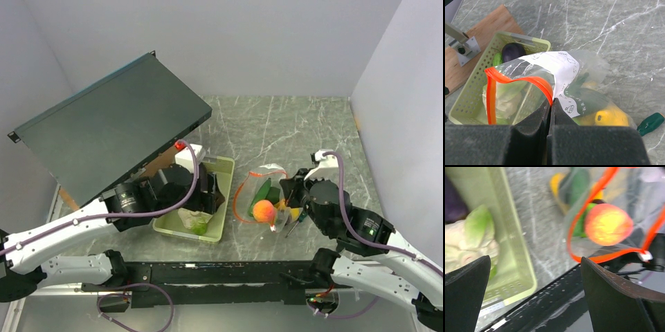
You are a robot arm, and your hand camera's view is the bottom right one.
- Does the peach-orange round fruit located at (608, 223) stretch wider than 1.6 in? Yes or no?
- yes
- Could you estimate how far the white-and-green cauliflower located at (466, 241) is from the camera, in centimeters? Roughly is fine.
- 26 cm
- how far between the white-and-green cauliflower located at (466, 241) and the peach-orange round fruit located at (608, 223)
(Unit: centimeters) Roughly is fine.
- 21 cm
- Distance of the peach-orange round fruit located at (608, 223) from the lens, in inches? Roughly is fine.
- 9 in
